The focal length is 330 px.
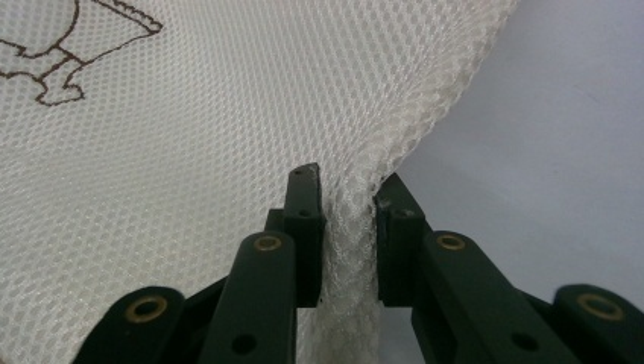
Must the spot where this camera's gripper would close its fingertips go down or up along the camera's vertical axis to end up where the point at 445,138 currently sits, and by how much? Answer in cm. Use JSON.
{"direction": "up", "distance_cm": 2.4}

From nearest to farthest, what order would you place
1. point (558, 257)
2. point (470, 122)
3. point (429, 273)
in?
1. point (429, 273)
2. point (558, 257)
3. point (470, 122)

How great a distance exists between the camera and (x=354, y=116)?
11.1 centimetres

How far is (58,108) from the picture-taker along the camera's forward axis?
157 millimetres

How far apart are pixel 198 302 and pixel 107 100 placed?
0.460ft

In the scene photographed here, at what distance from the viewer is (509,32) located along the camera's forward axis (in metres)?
0.142

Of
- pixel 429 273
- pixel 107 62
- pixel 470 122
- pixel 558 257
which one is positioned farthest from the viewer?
pixel 107 62

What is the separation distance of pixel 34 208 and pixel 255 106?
98 millimetres

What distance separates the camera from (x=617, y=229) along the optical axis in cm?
11.0

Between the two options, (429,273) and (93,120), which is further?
(93,120)

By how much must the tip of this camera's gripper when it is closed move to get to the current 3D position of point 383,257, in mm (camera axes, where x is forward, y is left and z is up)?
(-36, -5, -11)

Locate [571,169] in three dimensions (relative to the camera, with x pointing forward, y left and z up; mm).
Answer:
(119, -91, 5)

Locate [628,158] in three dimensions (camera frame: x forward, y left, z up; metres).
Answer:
(0.116, -0.108, 0.008)

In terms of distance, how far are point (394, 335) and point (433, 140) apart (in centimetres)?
7.6

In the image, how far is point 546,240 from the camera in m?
0.114

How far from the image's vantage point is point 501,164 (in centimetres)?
12.5

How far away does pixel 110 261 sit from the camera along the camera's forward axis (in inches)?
4.51

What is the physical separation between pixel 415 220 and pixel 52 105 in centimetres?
17.9

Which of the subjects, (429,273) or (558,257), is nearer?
(429,273)

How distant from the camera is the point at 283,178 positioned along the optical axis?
116 millimetres

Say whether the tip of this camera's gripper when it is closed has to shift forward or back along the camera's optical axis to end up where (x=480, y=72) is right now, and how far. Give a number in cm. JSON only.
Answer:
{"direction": "forward", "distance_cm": 2.7}

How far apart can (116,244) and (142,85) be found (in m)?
0.083

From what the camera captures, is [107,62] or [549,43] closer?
[549,43]

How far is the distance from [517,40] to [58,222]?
20.1cm

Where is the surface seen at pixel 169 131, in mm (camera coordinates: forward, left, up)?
(148, 68, 23)

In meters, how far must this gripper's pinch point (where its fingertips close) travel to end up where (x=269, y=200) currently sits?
0.027

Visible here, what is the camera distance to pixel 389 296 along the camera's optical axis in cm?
7.6
